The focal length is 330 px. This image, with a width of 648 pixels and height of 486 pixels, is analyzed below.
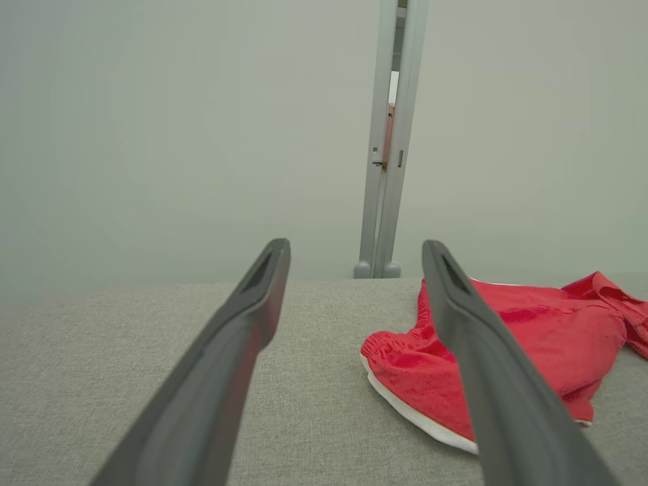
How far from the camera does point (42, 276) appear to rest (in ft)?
2.348

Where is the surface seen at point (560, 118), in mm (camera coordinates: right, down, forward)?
(510, -269, 660)

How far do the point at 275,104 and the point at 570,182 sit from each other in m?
0.687

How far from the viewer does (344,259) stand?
76.5cm

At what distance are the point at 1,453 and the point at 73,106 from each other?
0.573 meters

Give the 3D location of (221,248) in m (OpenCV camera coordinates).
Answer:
(-0.219, 0.010, 0.726)

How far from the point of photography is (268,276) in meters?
0.089

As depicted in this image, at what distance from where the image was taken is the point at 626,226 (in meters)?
0.789

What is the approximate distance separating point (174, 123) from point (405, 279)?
500 mm

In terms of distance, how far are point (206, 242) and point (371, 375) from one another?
54.5 cm

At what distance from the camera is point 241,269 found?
0.749 metres

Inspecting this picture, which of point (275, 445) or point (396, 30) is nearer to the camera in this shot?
point (275, 445)

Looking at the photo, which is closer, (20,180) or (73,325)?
(73,325)

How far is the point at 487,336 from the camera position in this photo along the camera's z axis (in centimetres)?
7.1

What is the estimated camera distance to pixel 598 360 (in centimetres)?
25.5

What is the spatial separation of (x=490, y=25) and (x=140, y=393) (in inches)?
30.13

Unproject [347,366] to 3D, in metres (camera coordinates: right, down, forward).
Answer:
(0.022, 0.111, 0.301)

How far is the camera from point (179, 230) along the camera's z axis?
0.701 meters

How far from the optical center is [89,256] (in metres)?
0.707

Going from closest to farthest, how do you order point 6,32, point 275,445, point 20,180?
point 275,445 < point 6,32 < point 20,180

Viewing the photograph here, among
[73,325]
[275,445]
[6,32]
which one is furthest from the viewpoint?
[6,32]

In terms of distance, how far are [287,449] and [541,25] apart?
0.798 meters

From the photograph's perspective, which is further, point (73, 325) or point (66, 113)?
point (66, 113)
